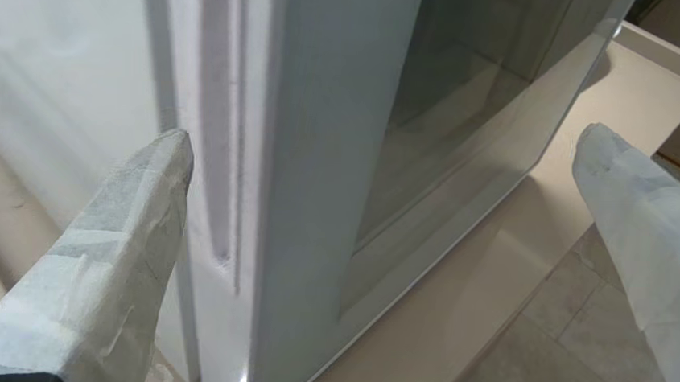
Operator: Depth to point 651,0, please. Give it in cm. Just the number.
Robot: 174.6
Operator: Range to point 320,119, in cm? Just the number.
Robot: 15.2
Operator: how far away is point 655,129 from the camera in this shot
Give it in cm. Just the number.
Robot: 64.0
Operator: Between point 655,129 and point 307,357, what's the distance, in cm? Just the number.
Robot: 56.3
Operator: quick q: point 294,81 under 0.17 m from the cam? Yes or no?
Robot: yes
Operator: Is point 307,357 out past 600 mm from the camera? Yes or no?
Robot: no
